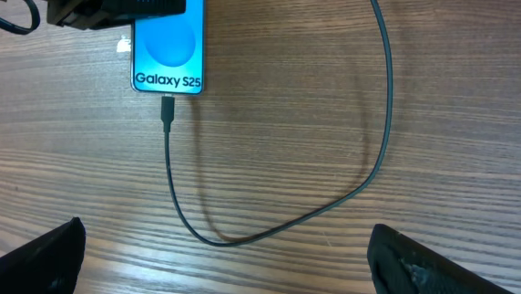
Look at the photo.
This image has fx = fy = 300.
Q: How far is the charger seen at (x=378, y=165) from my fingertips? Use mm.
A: 210 mm
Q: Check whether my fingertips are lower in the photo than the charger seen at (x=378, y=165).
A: yes
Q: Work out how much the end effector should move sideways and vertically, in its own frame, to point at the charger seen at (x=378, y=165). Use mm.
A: 132 mm to the right, 65 mm down
